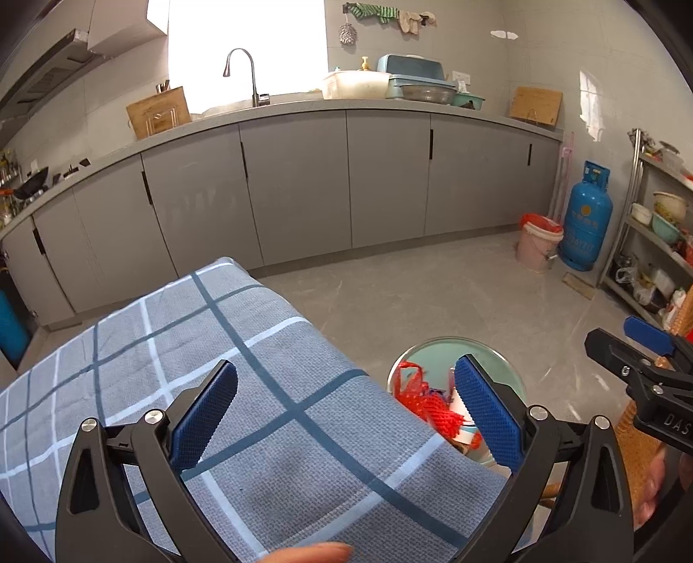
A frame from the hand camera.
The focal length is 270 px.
<question>How far does the camera sit from the surface at (506, 242) in m?</question>
<answer>1.46 m, roughly.</answer>
<question>the depth at the surface at (230, 214) in m?</question>
<answer>Approximately 1.01 m.</answer>
<question>For this image, determine the depth of the surface at (385, 461). (in m)</question>
<answer>0.17 m or so.</answer>
<question>I want to know how far the surface at (421, 457) is from the camera. (in m)</question>
<answer>I'd estimate 0.17 m.</answer>
